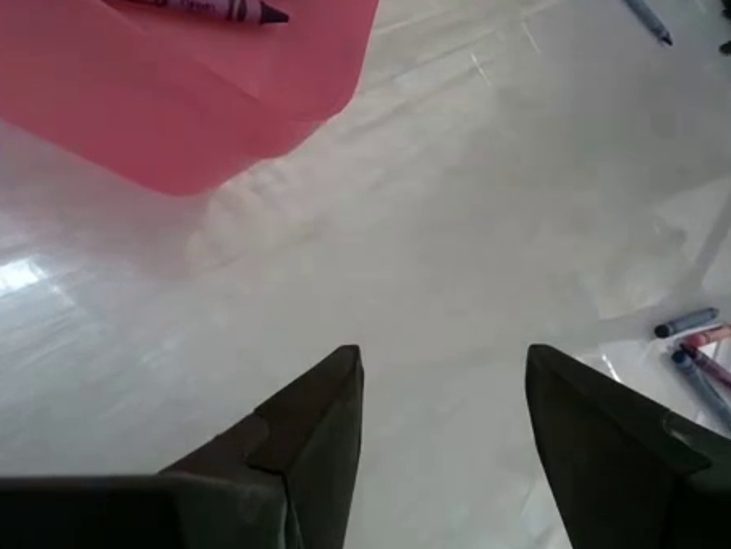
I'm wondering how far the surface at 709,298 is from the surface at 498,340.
27.4 cm

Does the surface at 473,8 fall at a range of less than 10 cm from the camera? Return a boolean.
False

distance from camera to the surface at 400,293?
20.2 cm

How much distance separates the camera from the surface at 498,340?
23.1 cm

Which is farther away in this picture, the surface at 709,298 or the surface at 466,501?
The surface at 709,298

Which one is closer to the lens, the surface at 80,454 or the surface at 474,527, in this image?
The surface at 80,454

